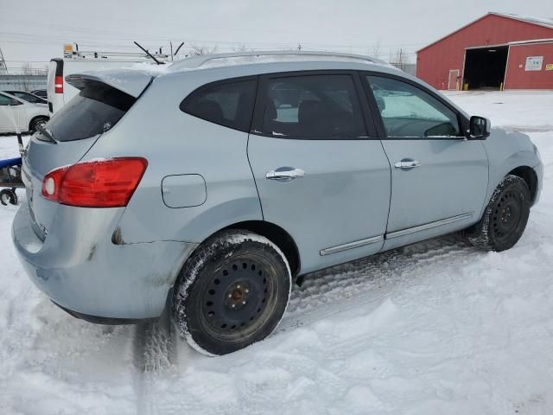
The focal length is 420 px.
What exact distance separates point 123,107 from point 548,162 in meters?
7.26

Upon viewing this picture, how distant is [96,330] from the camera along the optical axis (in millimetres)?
2895

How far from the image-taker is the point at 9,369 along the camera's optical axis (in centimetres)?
247

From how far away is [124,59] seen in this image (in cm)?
909

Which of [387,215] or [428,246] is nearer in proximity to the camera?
[387,215]

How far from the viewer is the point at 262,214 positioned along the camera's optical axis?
252 centimetres

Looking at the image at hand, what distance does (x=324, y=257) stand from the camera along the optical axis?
9.59 ft

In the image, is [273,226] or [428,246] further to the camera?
[428,246]

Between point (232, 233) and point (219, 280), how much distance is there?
0.94 feet

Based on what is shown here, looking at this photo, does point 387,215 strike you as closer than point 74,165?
No

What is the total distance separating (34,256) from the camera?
230 centimetres

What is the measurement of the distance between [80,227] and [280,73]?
153cm

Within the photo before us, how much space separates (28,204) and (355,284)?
2.48 meters

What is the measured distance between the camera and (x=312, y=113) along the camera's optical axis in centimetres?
281

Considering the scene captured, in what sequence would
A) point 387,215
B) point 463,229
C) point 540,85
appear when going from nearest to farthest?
point 387,215 → point 463,229 → point 540,85

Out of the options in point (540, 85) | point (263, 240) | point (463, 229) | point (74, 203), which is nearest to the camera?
point (74, 203)

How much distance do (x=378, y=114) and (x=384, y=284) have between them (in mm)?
1385

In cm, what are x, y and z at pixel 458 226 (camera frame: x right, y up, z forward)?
(160, -16, 371)

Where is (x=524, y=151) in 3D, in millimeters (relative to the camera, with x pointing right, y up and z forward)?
(2362, 530, 4004)

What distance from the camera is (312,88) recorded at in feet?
9.44

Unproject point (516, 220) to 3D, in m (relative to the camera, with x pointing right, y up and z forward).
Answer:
(2.35, -0.12, 4.12)

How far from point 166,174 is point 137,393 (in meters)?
1.22

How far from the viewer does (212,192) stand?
2.31 meters
